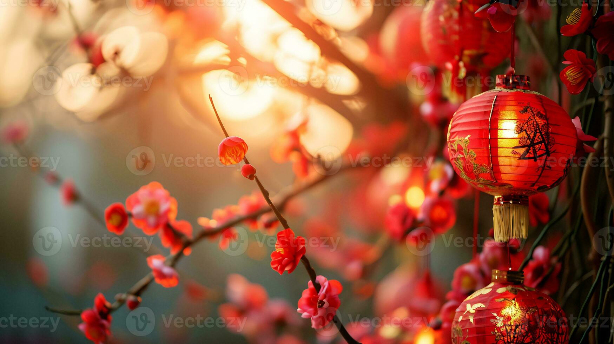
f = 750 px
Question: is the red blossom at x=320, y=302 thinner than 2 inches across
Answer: yes

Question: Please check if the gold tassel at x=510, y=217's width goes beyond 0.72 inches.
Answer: yes

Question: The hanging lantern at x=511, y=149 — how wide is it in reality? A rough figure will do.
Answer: 4 inches

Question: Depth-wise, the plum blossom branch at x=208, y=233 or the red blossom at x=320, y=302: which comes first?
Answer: the red blossom

